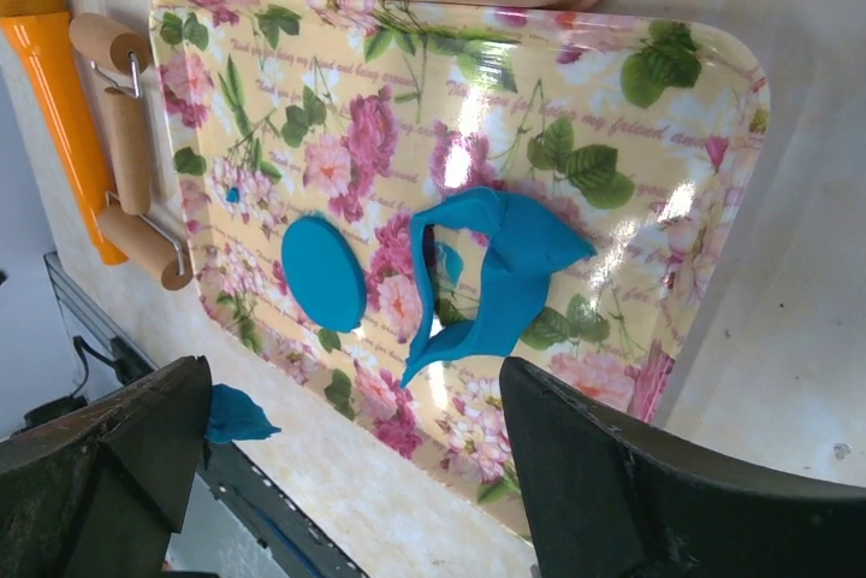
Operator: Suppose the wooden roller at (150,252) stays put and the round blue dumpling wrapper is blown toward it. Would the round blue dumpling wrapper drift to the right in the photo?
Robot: no
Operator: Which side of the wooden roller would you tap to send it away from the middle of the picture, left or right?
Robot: right
